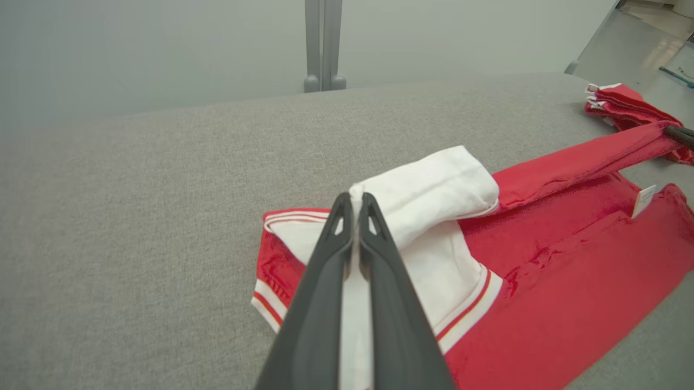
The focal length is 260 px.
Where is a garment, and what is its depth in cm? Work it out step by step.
Position in the image: (589, 263)
Opposite edges: (532, 160), (597, 358)
Size in pixels = sqrt((597 - 532)^2 + (358 - 160)^2) = 208 px
Physical size: about 16.4 cm
Distance from the camera = focal length * physical size / size in pixels = 260 * 16.4 / 208 = 20.5 cm
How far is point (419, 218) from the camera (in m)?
0.14
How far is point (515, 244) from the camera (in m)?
0.23
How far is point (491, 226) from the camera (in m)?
0.24
